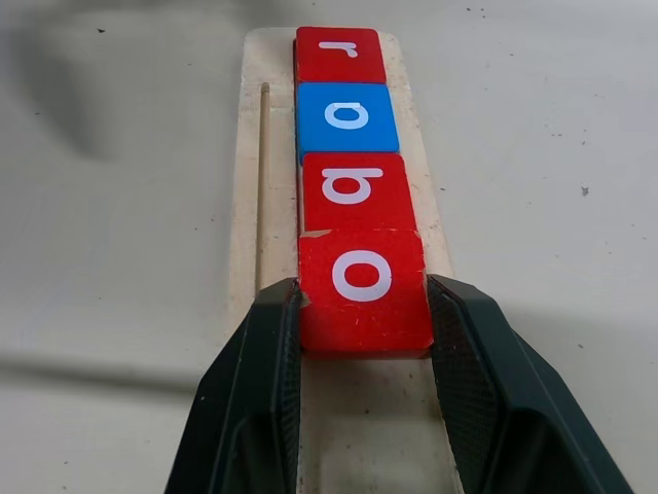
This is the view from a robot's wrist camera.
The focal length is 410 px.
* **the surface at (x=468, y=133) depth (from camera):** 0.15m
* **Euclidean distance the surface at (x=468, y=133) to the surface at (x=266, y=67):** 0.08m
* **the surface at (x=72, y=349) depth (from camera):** 0.10m
